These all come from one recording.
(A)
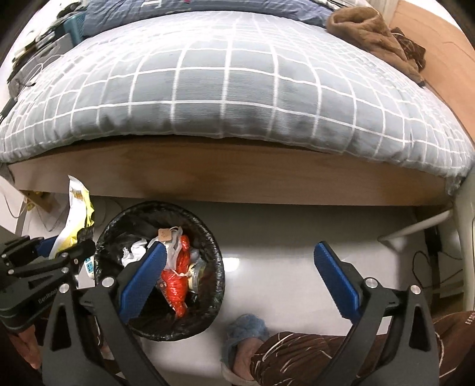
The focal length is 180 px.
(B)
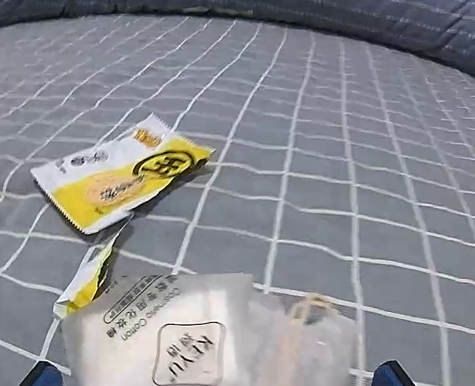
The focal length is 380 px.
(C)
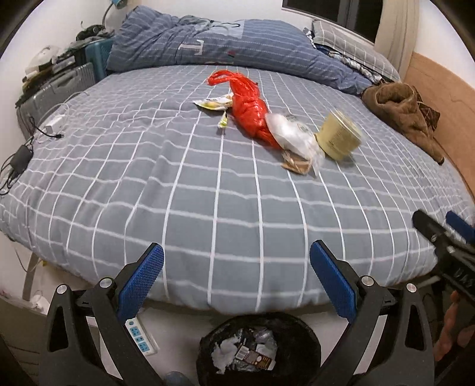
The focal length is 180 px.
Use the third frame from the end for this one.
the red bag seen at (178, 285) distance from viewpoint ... 36.5 centimeters
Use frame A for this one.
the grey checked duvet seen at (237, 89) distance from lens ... 15.3 centimeters
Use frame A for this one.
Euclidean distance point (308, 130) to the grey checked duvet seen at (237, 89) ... 8.4 centimeters
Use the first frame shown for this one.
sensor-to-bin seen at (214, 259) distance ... 31.5 centimeters
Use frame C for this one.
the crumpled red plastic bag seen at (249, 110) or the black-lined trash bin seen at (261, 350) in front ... The crumpled red plastic bag
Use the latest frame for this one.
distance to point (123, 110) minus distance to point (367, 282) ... 28.3 centimeters
